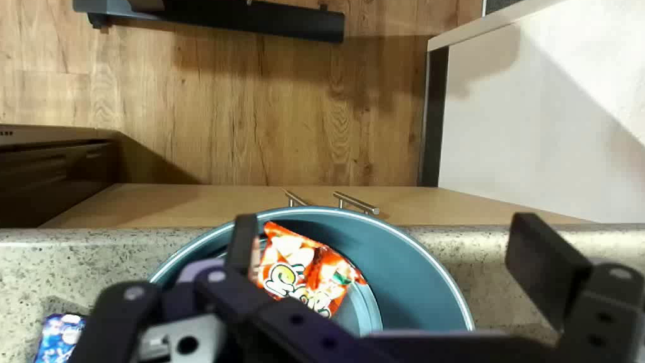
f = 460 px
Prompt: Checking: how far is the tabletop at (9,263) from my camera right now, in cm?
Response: 40 centimetres.

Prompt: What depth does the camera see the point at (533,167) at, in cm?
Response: 94 centimetres.

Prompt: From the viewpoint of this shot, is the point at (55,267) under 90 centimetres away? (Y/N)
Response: Y.

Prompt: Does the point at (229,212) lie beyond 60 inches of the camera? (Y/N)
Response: N.

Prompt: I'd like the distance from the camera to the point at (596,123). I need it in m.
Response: 0.79 metres.

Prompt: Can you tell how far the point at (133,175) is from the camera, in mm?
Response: 1211 millimetres.

